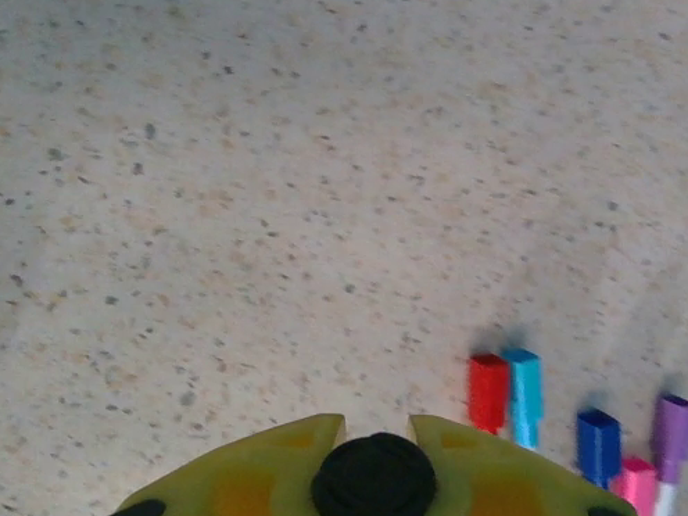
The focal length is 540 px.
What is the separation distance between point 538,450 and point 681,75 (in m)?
0.160

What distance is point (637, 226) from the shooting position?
21.1 cm

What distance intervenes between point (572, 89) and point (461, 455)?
0.166 metres

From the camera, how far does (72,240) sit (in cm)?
16.0

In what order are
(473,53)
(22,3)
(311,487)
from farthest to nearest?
(473,53)
(22,3)
(311,487)

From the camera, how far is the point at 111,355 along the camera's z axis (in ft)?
0.547

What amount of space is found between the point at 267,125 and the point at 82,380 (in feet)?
0.314

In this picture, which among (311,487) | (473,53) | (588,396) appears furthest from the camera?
(588,396)

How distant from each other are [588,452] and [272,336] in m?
0.132

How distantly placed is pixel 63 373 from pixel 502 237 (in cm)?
15.1

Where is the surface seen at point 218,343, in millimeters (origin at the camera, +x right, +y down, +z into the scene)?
(-40, 27, 174)

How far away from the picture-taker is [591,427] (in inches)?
8.06

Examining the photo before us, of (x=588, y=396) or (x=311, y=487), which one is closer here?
(x=311, y=487)

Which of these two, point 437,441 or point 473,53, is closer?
point 437,441

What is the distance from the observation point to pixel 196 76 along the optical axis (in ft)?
0.534

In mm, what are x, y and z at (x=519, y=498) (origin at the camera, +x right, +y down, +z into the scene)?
(23, 31, 69)

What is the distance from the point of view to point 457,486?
6.7 centimetres

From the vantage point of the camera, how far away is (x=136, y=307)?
16.7 centimetres

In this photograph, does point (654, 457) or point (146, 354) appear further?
point (654, 457)

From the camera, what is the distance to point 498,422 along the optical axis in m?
0.191

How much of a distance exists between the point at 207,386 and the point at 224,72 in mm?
98

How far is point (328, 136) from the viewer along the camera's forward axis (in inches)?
6.89

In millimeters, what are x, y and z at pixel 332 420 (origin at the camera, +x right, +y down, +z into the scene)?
(-2, 26, 87)
